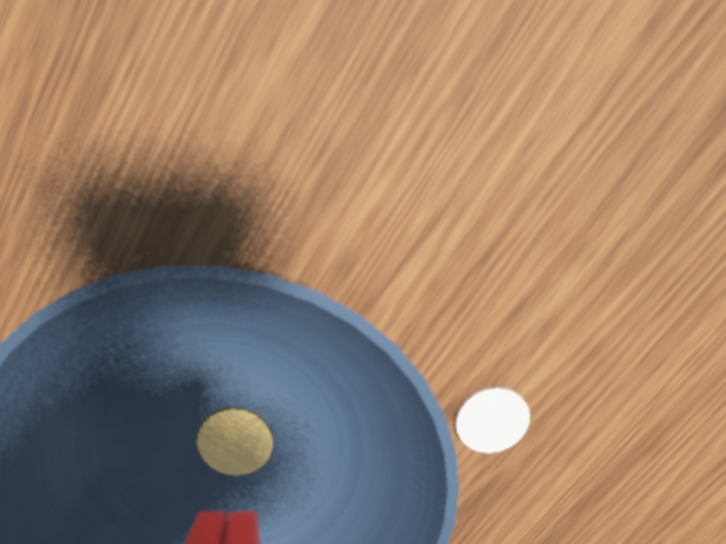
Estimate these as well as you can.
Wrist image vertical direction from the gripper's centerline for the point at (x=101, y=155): Up
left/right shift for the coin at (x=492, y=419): 6.9 cm to the right
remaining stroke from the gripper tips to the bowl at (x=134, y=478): 8.9 cm
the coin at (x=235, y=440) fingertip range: 9.6 cm
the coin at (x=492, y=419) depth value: 17.8 cm
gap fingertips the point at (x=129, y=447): 10.7 cm
